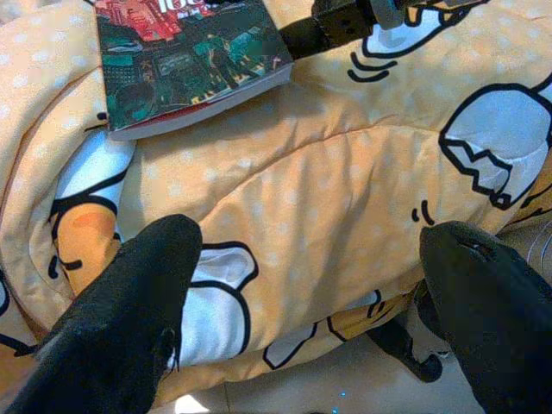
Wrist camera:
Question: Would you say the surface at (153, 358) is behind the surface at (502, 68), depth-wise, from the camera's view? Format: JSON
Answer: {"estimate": false}

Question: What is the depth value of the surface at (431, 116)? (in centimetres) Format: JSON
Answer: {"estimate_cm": 29.9}

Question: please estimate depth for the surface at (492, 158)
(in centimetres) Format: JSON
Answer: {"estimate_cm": 31.8}

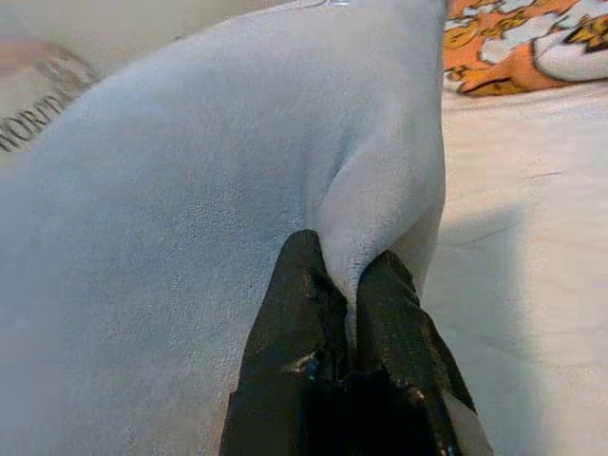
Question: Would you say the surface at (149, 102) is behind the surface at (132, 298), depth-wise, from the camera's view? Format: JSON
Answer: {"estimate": true}

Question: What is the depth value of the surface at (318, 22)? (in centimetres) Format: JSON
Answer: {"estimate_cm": 14.9}

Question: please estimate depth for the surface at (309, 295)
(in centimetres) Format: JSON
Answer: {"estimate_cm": 6.8}

